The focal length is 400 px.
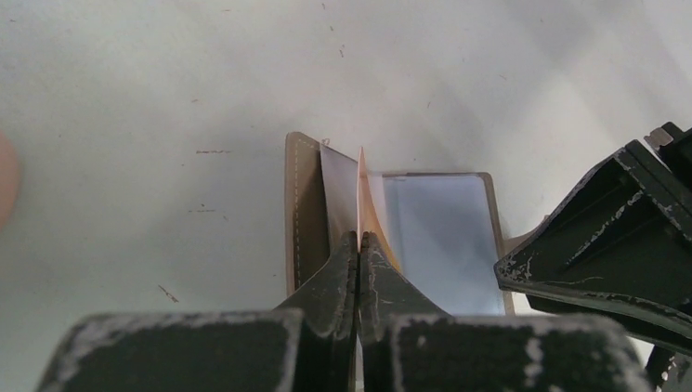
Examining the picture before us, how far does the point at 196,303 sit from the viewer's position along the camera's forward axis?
0.176 metres

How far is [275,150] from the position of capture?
20.4cm

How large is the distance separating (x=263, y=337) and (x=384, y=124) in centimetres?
20.6

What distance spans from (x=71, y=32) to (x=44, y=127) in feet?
0.153

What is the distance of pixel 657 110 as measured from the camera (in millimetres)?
330

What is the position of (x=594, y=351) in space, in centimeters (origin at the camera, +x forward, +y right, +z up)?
(3.0, 2.0, -1.2)

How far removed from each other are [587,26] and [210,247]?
34.1 cm

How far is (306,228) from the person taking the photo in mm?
169

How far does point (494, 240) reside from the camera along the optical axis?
9.22 inches

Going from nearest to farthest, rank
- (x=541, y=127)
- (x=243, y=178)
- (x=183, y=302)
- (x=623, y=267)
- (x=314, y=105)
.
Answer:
1. (x=623, y=267)
2. (x=183, y=302)
3. (x=243, y=178)
4. (x=314, y=105)
5. (x=541, y=127)

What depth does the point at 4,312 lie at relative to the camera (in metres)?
0.153

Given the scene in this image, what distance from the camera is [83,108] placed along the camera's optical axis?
178 millimetres

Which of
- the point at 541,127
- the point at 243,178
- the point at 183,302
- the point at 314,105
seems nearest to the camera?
the point at 183,302

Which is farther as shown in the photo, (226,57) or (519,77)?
(519,77)

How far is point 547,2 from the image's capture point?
0.310m

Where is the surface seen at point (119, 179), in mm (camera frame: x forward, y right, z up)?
(177, -98, 7)

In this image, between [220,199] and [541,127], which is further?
[541,127]

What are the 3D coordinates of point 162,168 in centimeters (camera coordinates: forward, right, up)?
(18.4, -8.3, 1.2)

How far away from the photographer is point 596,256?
15.7cm

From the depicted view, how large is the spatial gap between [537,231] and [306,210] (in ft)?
0.356

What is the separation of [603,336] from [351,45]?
0.748ft

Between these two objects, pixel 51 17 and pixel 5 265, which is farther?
pixel 51 17

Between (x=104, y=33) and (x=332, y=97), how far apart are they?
0.112m
